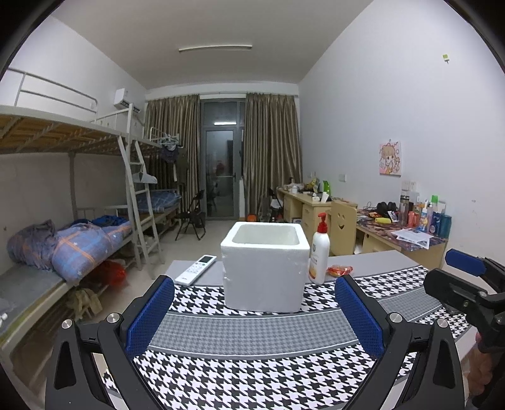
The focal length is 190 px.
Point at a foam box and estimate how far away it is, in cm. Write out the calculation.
Position in the image: (265, 258)
Opposite edges: (223, 266), (308, 268)
Span in the image = sqrt((308 - 223)^2 + (268 - 266)^2) = 85 px
True span ≈ 16.6 cm
Distance = focal length * true span / span in the image = 190 * 16.6 / 85 = 37.1 cm
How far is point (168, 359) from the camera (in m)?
0.247
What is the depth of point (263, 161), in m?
3.791
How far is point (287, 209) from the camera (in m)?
3.043
